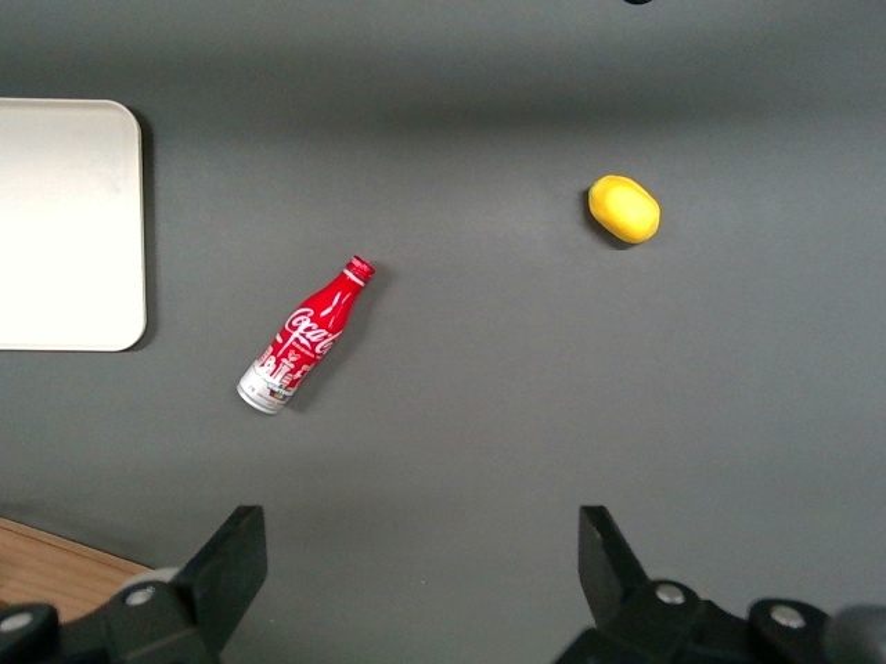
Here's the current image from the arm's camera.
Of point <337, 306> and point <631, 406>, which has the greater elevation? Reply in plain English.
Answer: The one that's higher is point <337, 306>.
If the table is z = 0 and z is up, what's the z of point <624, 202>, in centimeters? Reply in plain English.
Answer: Relative to the table, the height of point <624, 202> is 4.3 cm.
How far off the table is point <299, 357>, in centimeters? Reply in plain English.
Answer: Measured up from the table, point <299, 357> is at 3.3 cm.
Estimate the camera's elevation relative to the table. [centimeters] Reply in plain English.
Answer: The camera is 59.5 cm above the table.
